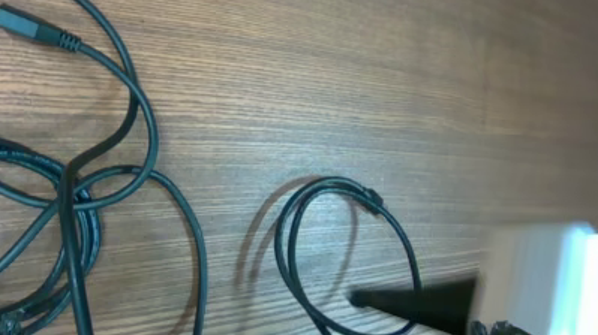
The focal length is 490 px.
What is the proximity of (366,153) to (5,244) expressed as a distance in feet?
0.900

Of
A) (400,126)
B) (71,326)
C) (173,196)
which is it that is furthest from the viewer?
(400,126)

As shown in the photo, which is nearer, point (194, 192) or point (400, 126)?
point (194, 192)

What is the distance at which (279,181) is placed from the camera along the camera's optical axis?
0.359 metres

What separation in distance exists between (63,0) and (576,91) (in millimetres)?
604

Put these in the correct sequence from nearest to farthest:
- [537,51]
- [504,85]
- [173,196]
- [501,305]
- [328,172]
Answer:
1. [501,305]
2. [173,196]
3. [328,172]
4. [504,85]
5. [537,51]

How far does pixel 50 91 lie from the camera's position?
0.264m

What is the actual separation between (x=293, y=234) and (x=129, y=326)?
132mm

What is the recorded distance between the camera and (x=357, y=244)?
1.333 ft

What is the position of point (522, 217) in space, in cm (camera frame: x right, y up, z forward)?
(24.8, -5.6, 55.9)

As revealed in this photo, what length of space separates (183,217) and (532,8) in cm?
47.9

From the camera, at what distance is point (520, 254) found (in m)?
0.141

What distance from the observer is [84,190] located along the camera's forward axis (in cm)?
26.8

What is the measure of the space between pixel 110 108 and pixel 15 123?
5.2 centimetres

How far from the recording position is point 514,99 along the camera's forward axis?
0.549 m

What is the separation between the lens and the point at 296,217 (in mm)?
365

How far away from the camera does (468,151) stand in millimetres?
498

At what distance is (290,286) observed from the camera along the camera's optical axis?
1.192 ft

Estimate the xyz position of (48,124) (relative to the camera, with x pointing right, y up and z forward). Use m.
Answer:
(-0.140, 0.024, 0.263)

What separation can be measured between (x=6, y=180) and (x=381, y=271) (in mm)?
298

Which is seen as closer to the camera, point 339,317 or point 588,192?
point 339,317

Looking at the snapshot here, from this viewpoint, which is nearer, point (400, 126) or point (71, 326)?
point (71, 326)

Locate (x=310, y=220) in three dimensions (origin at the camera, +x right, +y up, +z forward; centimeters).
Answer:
(0.9, -4.1, 37.6)
